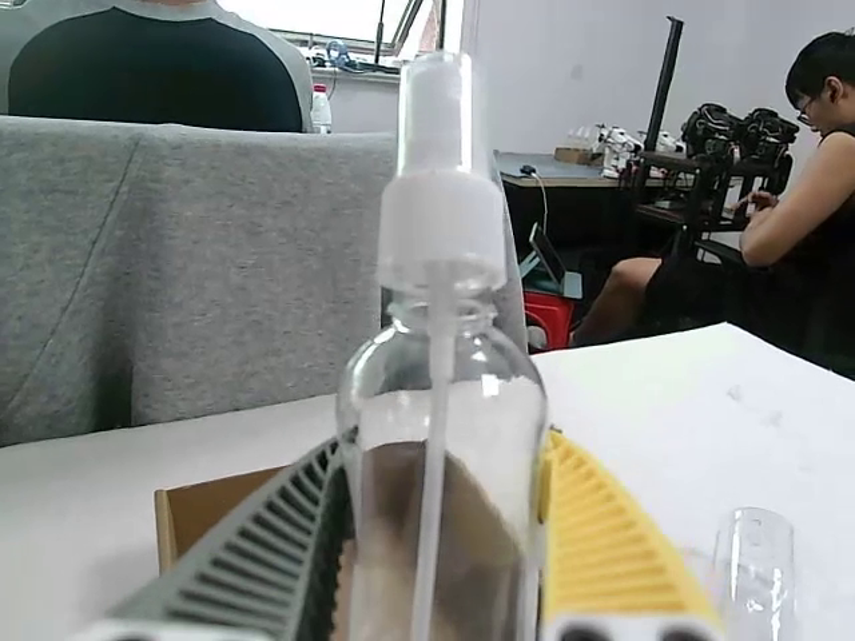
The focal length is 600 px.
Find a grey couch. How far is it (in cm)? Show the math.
Pixel: (162, 267)
Opposite edges: (197, 128), (197, 415)
Size in the image = 415 - 128 = 287 px
True size ≈ 21.8 cm
Distance = focal length · true size / size in the image = 600 · 21.8 / 287 = 45.6 cm
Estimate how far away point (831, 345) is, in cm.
131.5
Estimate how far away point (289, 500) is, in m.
0.10
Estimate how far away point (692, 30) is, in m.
2.73
